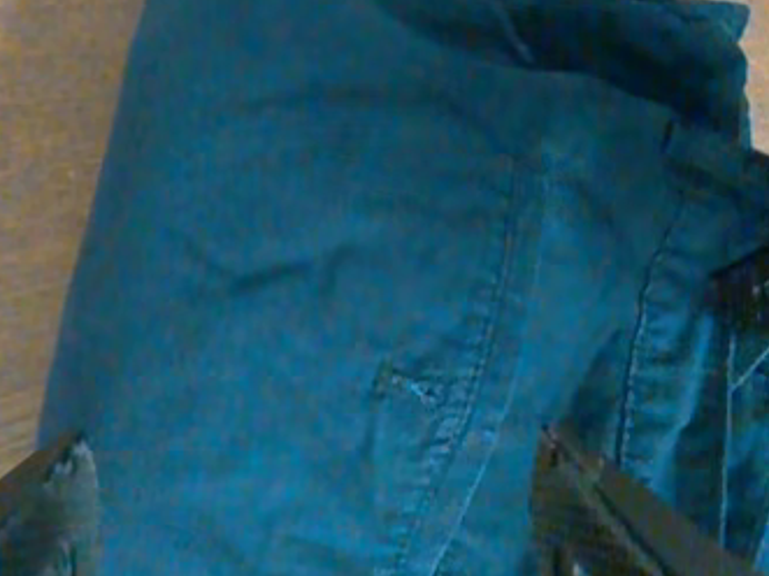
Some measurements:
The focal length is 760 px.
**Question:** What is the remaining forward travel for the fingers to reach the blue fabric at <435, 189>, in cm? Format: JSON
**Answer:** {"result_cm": 15.1}

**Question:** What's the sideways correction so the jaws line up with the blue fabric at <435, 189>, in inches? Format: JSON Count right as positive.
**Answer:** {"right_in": 1.5}

